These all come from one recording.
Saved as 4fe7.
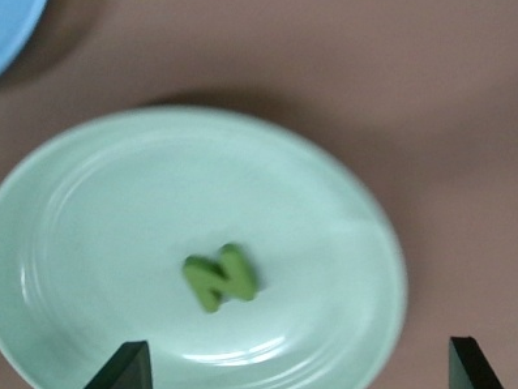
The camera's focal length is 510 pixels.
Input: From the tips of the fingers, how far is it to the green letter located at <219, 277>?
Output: 3.1 inches.
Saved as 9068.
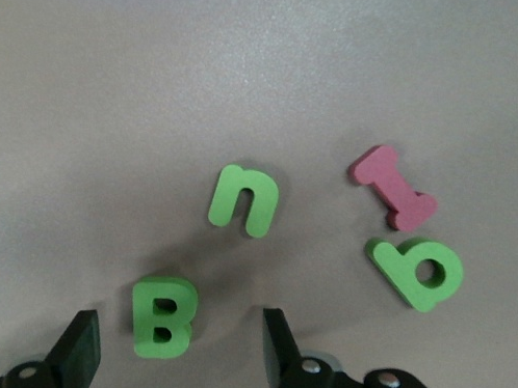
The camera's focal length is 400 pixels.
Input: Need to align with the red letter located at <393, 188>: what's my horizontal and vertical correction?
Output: 3.1 inches to the right / 2.3 inches up.
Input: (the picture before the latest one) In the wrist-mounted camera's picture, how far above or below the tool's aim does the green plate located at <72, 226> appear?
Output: 0.9 inches up.
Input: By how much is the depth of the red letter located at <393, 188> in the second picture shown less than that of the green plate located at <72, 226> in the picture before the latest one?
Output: 3.2 inches.
